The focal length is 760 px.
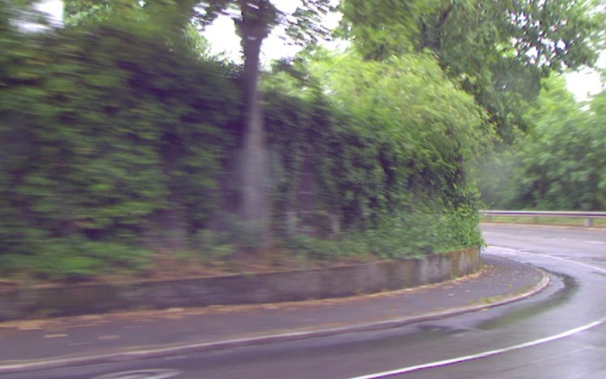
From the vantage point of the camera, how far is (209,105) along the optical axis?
435 inches

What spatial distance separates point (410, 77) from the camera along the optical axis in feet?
53.3

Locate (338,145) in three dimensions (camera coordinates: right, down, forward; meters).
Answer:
(0.60, -0.74, 13.41)

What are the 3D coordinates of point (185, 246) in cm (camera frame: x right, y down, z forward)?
(-166, 77, 1066)

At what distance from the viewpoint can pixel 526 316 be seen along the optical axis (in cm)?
1099

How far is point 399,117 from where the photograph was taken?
1634cm

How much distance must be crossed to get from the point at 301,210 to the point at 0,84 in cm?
572

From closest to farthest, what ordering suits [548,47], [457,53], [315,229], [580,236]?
[315,229], [457,53], [548,47], [580,236]

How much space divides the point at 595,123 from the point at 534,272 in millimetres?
27832

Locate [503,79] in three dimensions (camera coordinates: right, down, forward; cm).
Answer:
(593, -313, 2308)

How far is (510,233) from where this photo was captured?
3564cm

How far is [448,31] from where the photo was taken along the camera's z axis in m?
22.3

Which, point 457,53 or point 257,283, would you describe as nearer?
point 257,283

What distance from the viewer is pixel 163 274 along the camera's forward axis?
387 inches

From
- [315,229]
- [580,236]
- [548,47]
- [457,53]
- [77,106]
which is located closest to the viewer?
[77,106]

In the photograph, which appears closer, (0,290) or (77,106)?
(0,290)

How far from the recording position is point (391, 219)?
14.8 m

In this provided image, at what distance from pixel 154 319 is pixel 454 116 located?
10481 mm

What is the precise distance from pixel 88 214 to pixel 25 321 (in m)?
1.88

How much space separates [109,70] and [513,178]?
142ft

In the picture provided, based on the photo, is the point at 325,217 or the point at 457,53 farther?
the point at 457,53

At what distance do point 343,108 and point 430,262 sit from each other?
3785 mm

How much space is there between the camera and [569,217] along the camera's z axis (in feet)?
135
